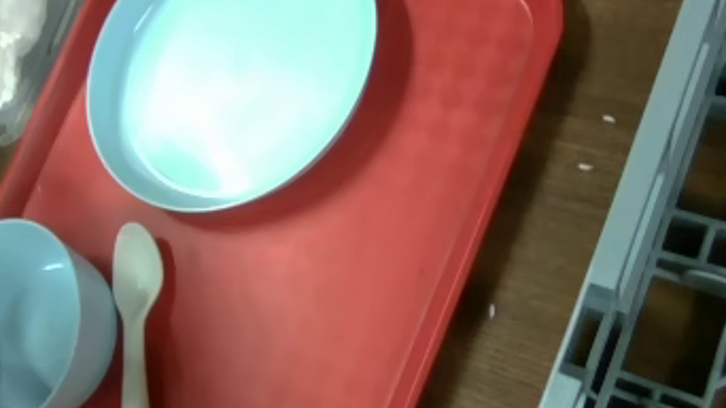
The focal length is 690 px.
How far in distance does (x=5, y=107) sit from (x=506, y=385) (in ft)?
1.156

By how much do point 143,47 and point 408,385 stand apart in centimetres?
26.9

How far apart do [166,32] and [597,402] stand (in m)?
0.324

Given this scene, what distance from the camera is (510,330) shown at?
0.314 metres

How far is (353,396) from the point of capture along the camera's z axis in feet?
1.070

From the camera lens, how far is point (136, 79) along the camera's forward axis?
1.399 feet

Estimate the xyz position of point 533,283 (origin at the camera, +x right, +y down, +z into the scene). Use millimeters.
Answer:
(78, 37, 317)

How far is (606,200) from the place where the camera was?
1.040 feet

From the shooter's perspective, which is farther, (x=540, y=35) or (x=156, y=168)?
(x=156, y=168)

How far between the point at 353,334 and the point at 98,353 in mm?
137

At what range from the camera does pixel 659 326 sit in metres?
0.291

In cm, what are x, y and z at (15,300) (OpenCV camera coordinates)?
(-20.9, 5.8, 40.2)

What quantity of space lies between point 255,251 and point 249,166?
0.048 m

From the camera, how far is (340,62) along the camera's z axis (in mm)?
379

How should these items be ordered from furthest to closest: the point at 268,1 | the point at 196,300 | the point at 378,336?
the point at 268,1 > the point at 196,300 > the point at 378,336

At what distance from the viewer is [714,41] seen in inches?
9.56

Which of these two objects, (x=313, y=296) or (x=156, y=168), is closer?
(x=313, y=296)

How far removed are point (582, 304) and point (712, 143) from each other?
0.457ft

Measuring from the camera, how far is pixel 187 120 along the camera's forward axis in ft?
1.324

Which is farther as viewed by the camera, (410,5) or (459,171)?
(410,5)

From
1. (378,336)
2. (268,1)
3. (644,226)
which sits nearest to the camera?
(644,226)

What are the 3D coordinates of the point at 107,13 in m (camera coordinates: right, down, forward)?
(-0.169, -0.125, 0.452)

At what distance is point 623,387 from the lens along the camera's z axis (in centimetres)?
28.2
